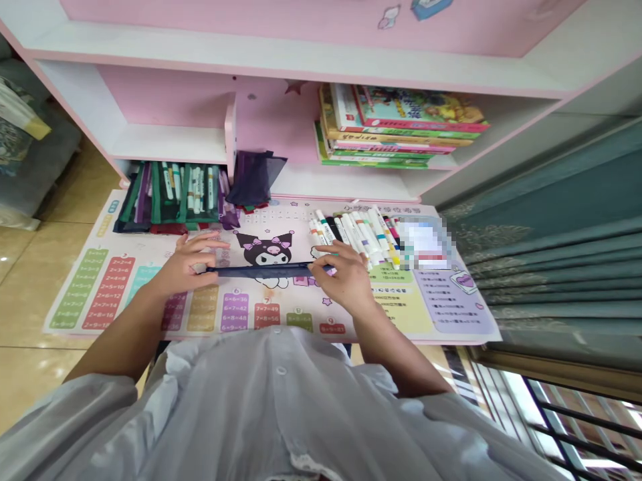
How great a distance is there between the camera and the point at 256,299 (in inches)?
14.76

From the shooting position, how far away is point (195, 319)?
0.32 meters

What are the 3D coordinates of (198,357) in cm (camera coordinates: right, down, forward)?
(-13.5, 18.1, 20.7)

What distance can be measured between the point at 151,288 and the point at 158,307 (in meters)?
0.04

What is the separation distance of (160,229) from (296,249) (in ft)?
0.97

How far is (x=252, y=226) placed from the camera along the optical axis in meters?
0.45

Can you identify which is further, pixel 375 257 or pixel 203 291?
pixel 375 257

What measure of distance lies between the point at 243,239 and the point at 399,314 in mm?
363

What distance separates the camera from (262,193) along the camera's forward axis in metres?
0.45

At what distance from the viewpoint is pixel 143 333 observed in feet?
0.77

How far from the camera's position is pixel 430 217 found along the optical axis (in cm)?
64.7

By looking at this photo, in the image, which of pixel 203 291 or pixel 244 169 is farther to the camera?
pixel 244 169

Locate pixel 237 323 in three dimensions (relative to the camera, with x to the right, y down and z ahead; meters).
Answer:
(-0.143, 0.198, 0.341)

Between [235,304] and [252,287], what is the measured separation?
50 mm

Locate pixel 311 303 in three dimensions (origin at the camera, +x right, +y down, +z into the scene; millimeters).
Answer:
(-19, 161, 412)

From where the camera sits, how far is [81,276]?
0.865 ft

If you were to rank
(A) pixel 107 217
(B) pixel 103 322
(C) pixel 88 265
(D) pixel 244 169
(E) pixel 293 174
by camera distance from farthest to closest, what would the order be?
(E) pixel 293 174 → (D) pixel 244 169 → (A) pixel 107 217 → (C) pixel 88 265 → (B) pixel 103 322

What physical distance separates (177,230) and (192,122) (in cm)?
33.4

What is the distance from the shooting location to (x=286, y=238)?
466 millimetres

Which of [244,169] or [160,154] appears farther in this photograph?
[244,169]

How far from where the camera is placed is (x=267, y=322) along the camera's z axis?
0.36m

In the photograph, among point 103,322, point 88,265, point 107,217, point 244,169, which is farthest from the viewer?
point 244,169

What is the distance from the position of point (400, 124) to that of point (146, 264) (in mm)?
542
